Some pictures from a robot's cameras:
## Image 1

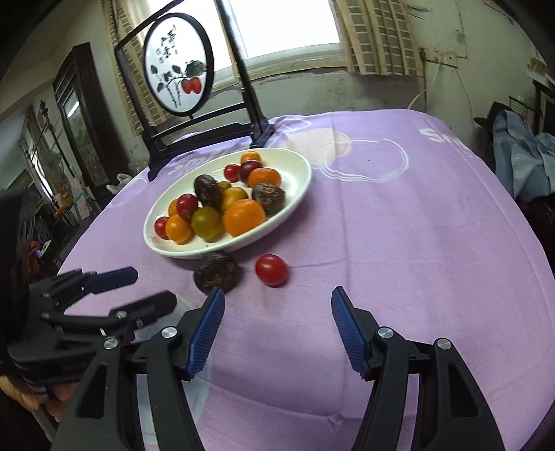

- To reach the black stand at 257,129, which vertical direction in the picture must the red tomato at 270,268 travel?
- Up.
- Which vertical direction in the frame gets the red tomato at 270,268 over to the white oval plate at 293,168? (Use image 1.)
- Up.
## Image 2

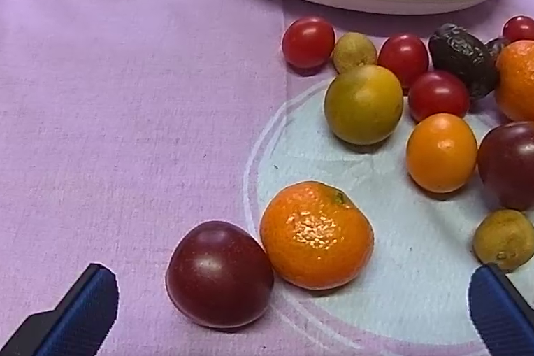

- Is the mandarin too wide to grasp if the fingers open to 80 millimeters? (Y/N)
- N.
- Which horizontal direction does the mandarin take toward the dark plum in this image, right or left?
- Left.
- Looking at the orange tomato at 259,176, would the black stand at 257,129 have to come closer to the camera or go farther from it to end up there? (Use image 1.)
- Closer.
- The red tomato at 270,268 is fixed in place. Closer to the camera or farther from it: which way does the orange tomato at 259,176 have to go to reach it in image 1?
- Closer.
